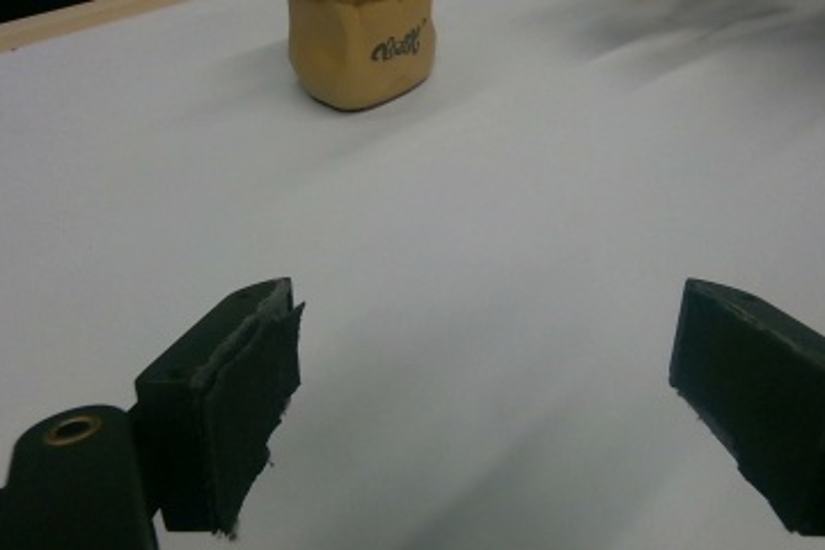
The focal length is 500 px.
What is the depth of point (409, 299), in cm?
20.5
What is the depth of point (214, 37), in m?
0.33
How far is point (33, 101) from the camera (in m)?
0.28
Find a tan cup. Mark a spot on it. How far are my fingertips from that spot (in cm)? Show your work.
Where the fingertips would meet: pixel (484, 308), depth ≈ 11.4 cm
Tan cup: pixel (363, 40), depth ≈ 25.1 cm
Ahead = object depth - fingertip depth = 25.1 - 11.4 = 13.7 cm
Right of the fingertips ≈ -5.0 cm
Down from the fingertips ≈ -12.7 cm
Total distance = sqrt(ahead^2 + right^2 + down^2) = sqrt(13.7^2 + (-5.0)^2 + (-12.7)^2) = 19.3 cm
